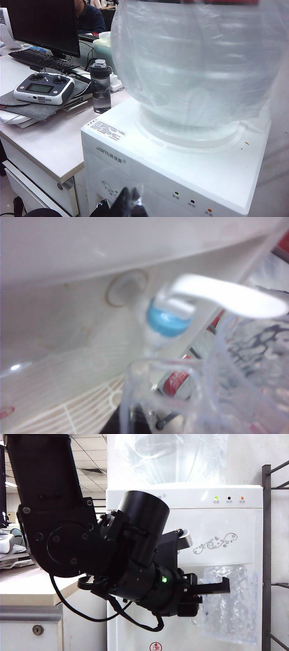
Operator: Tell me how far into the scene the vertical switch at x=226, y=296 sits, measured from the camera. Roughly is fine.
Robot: 92 millimetres
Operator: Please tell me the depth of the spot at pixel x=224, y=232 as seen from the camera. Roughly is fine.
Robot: 81 millimetres
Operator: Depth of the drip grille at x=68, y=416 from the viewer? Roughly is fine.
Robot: 242 millimetres
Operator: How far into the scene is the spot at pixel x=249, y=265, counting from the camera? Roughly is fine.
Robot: 130 millimetres
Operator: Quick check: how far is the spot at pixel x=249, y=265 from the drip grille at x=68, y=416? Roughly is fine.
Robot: 241 millimetres
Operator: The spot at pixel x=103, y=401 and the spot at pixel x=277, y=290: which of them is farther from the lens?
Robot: The spot at pixel x=277, y=290
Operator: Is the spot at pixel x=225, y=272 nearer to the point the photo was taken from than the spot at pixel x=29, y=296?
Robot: No
